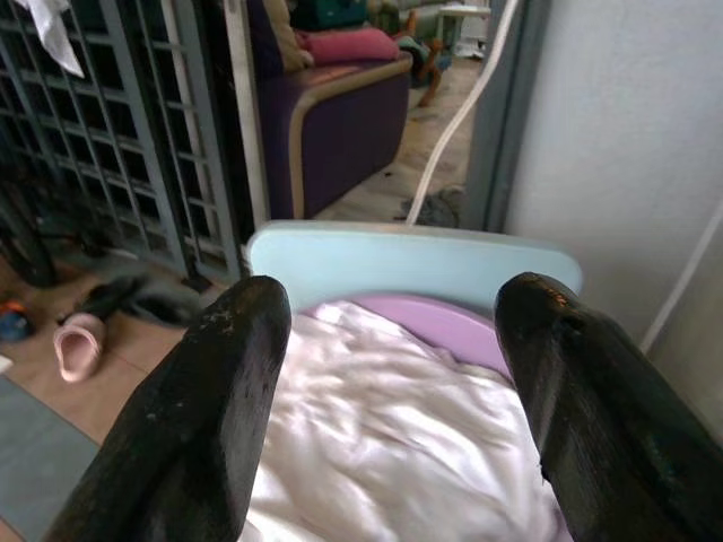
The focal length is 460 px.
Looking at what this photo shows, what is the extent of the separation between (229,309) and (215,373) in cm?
1.7

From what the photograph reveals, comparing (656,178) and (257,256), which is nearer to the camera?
(257,256)

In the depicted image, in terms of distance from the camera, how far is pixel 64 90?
4.325 ft

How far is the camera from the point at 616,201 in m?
0.78

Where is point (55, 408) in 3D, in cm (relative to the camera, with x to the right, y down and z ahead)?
(-71.4, 32.1, 106.7)

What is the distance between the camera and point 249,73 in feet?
3.77

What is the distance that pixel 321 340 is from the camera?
1.547ft

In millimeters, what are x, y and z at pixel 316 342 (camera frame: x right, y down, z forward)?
(-47, 73, 468)

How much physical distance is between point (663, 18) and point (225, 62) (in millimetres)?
939

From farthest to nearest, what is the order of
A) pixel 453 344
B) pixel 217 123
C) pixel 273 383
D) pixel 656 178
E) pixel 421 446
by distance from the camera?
pixel 217 123, pixel 656 178, pixel 453 344, pixel 421 446, pixel 273 383

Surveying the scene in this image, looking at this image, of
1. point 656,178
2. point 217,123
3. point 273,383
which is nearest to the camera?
point 273,383

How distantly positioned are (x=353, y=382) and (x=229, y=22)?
998 mm

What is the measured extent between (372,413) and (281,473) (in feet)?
0.30

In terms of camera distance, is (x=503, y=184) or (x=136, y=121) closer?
(x=503, y=184)

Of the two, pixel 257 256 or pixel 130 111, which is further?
pixel 130 111

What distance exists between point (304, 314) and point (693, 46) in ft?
2.09

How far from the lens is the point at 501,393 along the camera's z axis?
41.7 cm

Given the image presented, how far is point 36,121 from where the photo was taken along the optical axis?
1415mm

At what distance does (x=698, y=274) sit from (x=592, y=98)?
32.6 cm

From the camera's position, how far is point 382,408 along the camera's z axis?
15.94 inches

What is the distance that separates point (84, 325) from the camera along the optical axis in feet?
3.88

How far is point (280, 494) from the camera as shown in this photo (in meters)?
0.32

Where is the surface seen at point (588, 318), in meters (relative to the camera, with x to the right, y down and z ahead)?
(0.037, 0.008, 0.075)
